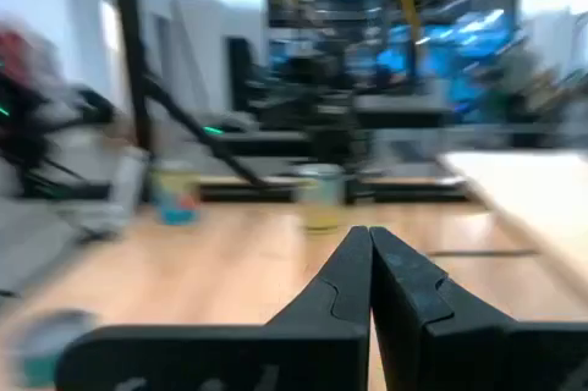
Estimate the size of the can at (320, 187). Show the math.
True size ≈ 10.3 cm
Opposite edges: (320, 164), (320, 230)
Apparent size = 230 - 164 = 66 px
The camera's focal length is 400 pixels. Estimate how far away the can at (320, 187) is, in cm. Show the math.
Depth = focal length * true size / apparent size = 400 * 10.3 / 66 = 62.4 cm
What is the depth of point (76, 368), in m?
0.037
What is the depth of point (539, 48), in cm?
408.6
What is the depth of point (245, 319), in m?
0.416
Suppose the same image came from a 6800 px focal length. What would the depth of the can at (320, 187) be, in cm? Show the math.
Depth = focal length * true size / apparent size = 6800 * 10.3 / 66 = 1061.2 cm
